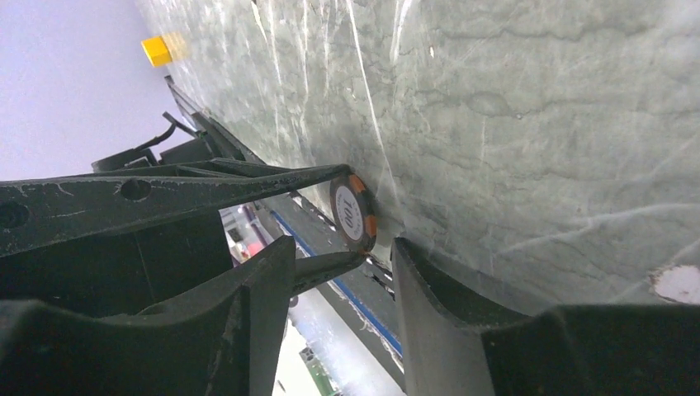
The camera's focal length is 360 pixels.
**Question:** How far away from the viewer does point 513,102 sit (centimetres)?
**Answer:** 7.4 cm

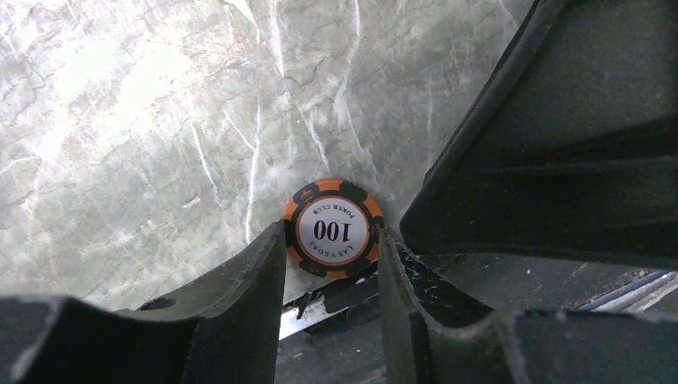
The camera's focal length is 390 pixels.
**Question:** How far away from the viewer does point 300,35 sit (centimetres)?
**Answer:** 13.7 cm

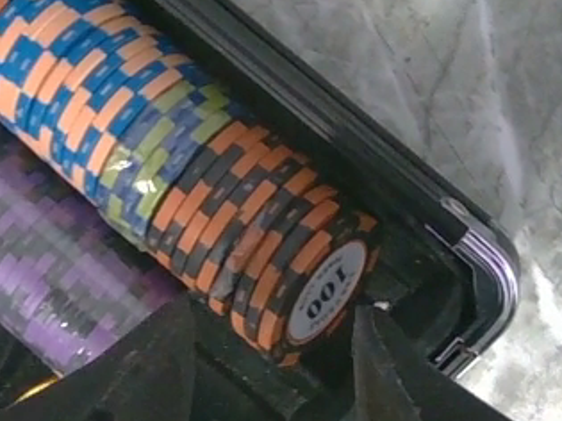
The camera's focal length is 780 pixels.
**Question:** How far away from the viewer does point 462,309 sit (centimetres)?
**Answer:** 15.6 cm

